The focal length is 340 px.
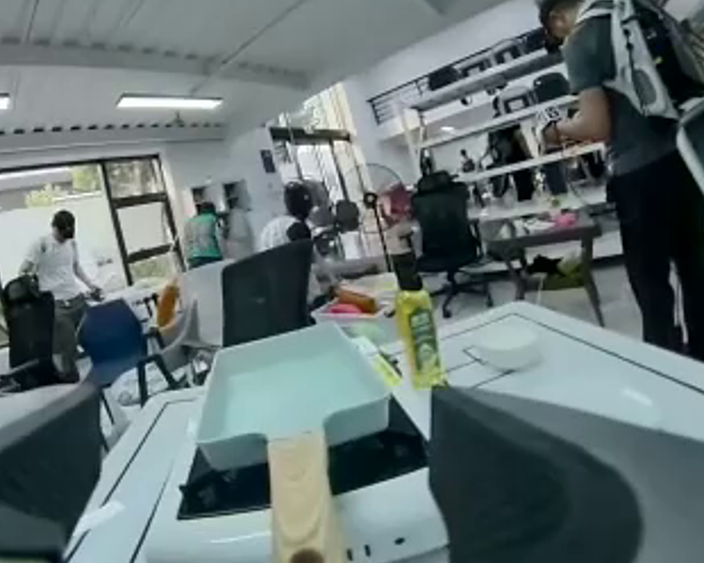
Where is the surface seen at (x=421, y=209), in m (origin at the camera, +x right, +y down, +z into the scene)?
(0.628, -0.619, 3.081)

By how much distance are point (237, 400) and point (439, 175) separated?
9.700ft

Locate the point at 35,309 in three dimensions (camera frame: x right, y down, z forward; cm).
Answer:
(-184.5, 25.4, 150.5)

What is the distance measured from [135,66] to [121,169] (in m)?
2.244

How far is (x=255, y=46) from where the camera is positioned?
287.7 centimetres

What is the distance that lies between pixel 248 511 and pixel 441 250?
2.972m

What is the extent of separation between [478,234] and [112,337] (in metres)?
2.863

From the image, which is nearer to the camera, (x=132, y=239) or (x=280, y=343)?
(x=280, y=343)

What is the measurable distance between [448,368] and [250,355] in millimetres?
315

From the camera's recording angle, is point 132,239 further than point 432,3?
Yes

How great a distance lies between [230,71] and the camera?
3.072 meters

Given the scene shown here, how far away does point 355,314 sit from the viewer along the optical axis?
260.5cm

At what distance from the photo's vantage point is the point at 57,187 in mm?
3312

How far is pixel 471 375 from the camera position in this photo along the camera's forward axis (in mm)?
530

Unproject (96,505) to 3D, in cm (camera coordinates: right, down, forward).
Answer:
(-29.9, 30.7, 33.1)

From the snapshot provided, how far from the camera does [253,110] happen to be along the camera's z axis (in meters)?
4.177

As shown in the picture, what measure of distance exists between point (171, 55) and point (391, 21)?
7.814 ft

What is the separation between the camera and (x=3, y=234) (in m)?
2.781

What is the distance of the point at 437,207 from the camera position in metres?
3.004

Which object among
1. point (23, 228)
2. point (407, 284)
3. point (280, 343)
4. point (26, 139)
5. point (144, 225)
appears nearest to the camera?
point (280, 343)

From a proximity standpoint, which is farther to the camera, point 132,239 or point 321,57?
point 132,239

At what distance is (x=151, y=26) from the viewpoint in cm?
194.9

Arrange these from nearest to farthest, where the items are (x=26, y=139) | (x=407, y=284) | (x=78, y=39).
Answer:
(x=407, y=284)
(x=78, y=39)
(x=26, y=139)
